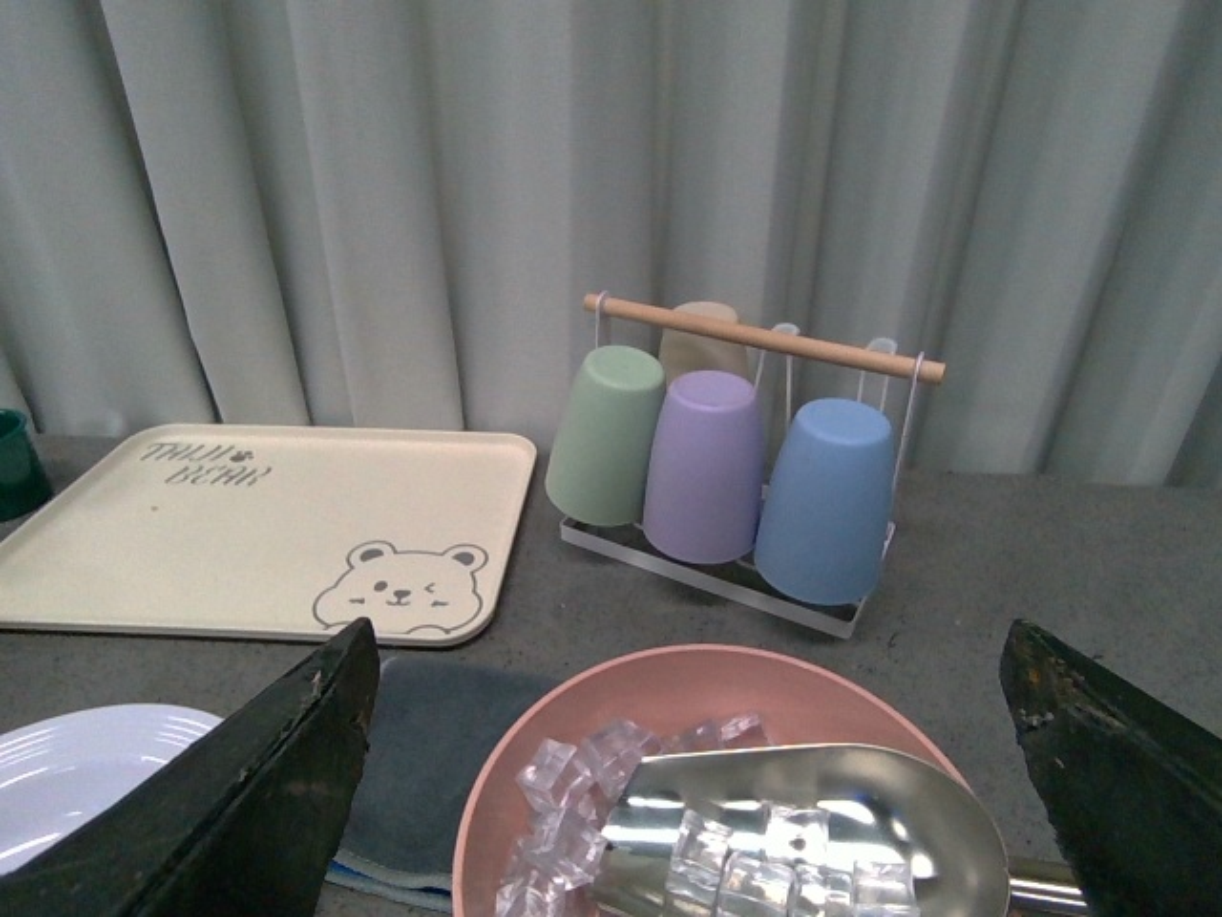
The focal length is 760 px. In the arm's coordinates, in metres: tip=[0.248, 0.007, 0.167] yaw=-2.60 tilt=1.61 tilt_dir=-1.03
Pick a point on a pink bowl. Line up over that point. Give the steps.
Pink bowl: pixel (512, 761)
Going straight down, the gripper lands: below the image
Error right in the image ≈ -0.053 m
Error up in the image ≈ 0.144 m
Image right, in the arm's axes = (cos(yaw), sin(yaw)) = (cos(-2.60), sin(-2.60)) = (-0.857, -0.516)
Image up, in the arm's axes = (-sin(yaw), cos(yaw)) = (0.516, -0.857)
Move = error right × image right + error up × image up = -0.053 × (-0.857, -0.516) + 0.144 × (0.516, -0.857) = (0.120, -0.096) m
Target = tip + move = (0.248, 0.007) + (0.120, -0.096) = (0.368, -0.089) m
Distance to move = √(0.120² + (-0.096)²) = 0.154 m
Lined up before the move (within 0.02 m)? 0.154 ≥ 0.02, so no
